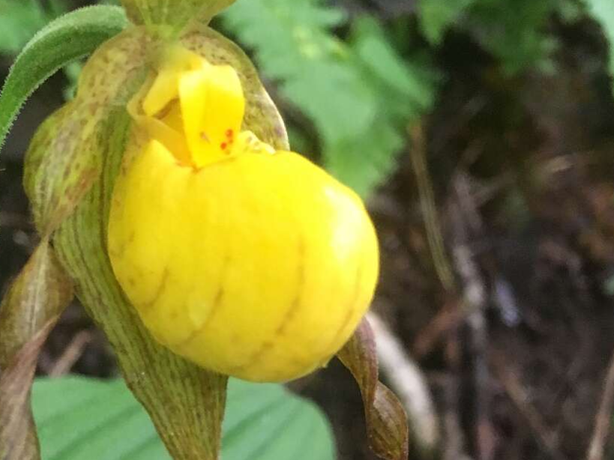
(1) Report the depth value at the yellow lady's slipper orchid located at x=234, y=235. Report lengths in cm. Tell me briefly.
Solution: Close to 18.4 cm.
(2) Distance of the spot at x=4, y=449 from the lens, in cm? Tell me briefly.
Solution: Maybe 18.4 cm.
(3) Which of these is closer to the viewer: the spot at x=87, y=422 or the spot at x=107, y=89? Tell me briefly.
Solution: Looks like the spot at x=107, y=89.
(4) For this image, determine the depth of the spot at x=214, y=247. Report lengths in cm. Tell me briefly.
Solution: Depth: 18.5 cm.
